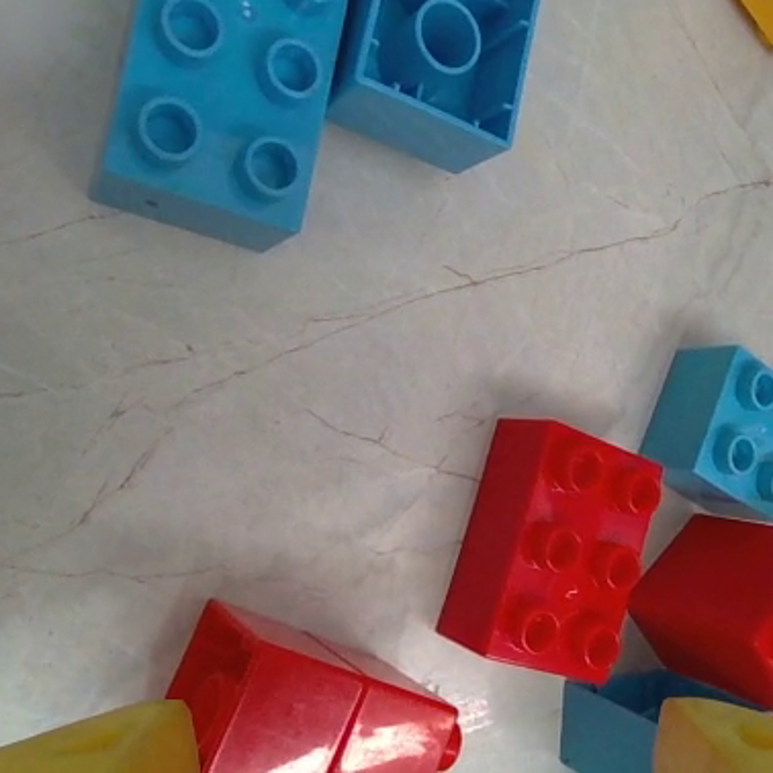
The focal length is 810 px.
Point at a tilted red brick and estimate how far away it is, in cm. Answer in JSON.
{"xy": [757, 610], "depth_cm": 16.4}
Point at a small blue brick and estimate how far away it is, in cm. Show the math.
Pixel: (735, 428)
Edges: (704, 509), (759, 359)
Size in the image = √((759 − 704)² + (509 − 359)²) = 160 px
Physical size ≈ 3.9 cm
Distance = focal length × physical size / size in the image = 810 × 3.9 / 160 = 19.7 cm
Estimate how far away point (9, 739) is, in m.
0.131
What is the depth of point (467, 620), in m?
0.160
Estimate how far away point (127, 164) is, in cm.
11.8
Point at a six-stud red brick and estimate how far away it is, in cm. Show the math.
Pixel: (553, 544)
Edges: (520, 666), (588, 436)
Size in the image = √((588 − 520)² + (666 − 436)²) = 240 px
Physical size ≈ 4.7 cm
Distance = focal length × physical size / size in the image = 810 × 4.7 / 240 = 15.9 cm
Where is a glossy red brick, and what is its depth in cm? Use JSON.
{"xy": [311, 751], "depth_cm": 12.2}
